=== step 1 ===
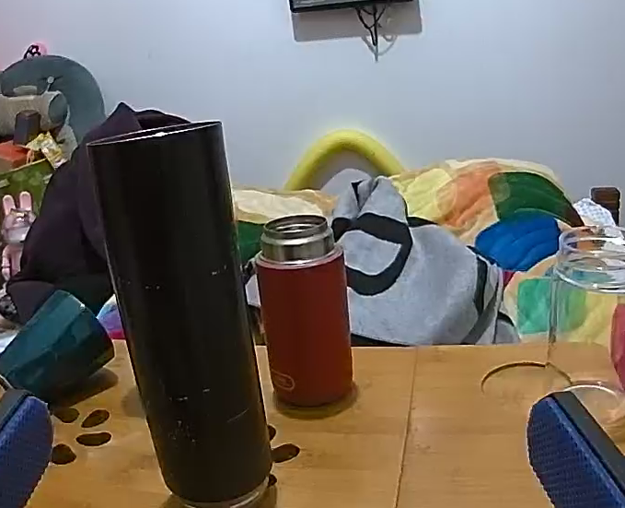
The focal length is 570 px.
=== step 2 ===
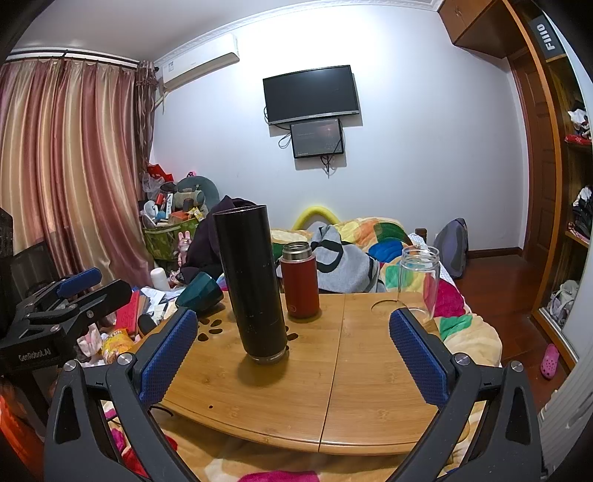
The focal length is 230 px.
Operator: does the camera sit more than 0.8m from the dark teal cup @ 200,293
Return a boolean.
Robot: false
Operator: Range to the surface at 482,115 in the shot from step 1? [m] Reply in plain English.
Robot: That's 1.80m.
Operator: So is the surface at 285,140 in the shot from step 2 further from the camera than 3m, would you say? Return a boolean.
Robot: false
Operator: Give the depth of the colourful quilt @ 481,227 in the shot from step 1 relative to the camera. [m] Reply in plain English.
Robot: Approximately 0.98m.
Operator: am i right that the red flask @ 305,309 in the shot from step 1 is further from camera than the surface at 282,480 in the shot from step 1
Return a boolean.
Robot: true
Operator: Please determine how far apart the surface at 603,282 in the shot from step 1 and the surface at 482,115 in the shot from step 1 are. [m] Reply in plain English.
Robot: Somewhere around 1.62m.
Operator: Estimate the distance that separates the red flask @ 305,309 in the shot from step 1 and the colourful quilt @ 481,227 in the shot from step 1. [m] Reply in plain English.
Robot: About 0.68m, straight-line.
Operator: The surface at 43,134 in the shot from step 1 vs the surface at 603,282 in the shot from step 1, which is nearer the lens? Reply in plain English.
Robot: Closer: the surface at 603,282 in the shot from step 1
